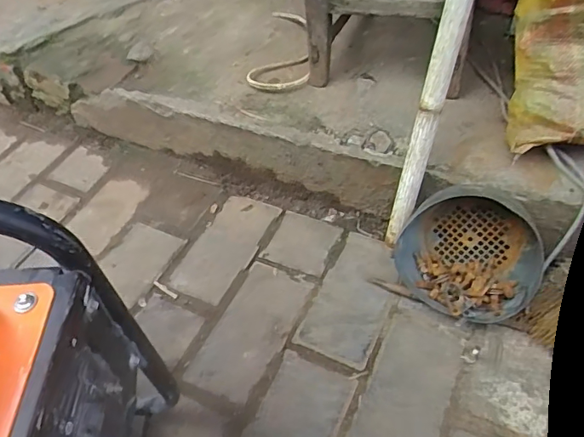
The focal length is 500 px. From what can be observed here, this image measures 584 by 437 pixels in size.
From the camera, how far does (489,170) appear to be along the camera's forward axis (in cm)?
76.4

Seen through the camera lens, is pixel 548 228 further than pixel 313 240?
No

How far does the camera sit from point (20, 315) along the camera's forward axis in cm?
37.7

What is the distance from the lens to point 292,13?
3.797 feet

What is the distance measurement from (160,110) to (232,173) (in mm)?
184

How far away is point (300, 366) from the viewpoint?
0.748 meters

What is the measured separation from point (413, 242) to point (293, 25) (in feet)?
1.948

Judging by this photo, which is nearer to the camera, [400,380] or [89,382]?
[89,382]

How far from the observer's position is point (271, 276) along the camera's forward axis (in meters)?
0.861

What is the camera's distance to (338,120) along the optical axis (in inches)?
34.37

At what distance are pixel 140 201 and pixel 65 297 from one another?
65.3 centimetres

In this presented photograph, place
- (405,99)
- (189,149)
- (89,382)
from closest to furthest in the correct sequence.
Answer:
(89,382) < (405,99) < (189,149)

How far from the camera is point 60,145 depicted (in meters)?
1.140

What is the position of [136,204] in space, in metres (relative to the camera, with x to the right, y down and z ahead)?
(-0.314, -0.028, 1.012)

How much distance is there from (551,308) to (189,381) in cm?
53.7

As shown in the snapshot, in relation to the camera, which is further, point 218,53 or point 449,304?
point 218,53

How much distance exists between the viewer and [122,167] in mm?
1072

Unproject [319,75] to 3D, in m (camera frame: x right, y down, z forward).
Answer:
(0.052, -0.267, 0.933)

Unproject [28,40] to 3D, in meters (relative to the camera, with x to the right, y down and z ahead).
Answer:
(-0.622, -0.421, 1.183)

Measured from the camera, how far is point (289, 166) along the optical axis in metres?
0.916

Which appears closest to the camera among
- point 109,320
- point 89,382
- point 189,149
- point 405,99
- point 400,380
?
point 89,382

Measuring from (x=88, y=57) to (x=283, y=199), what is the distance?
1.837 feet

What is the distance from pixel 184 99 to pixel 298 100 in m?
0.222
